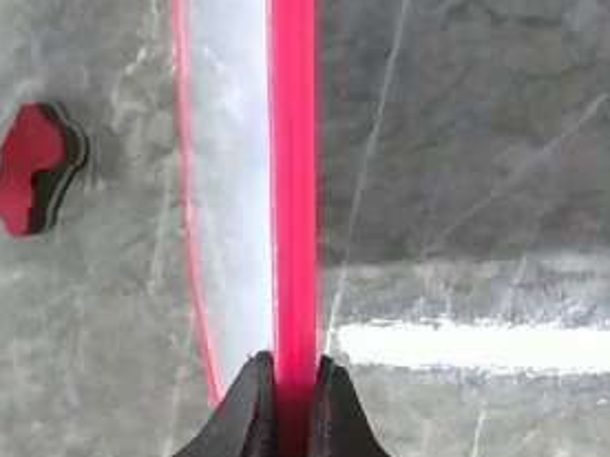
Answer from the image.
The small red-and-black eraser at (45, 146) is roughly 4 centimeters across.
